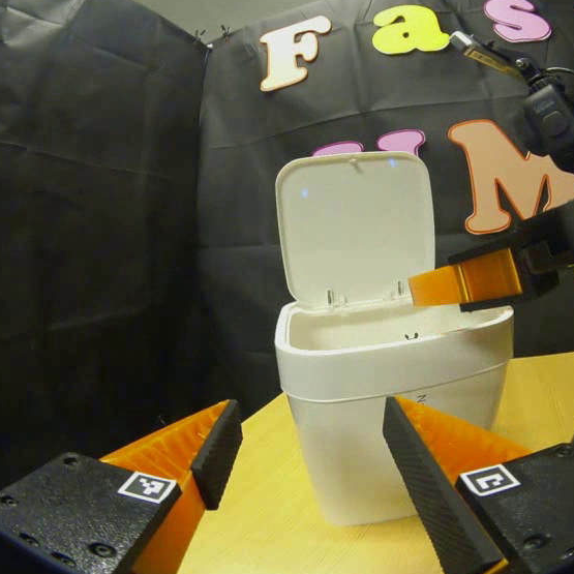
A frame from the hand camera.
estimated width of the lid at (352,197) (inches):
7.1
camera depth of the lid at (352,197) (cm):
36.0
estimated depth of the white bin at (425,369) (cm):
20.1
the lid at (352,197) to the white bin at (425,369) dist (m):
0.227
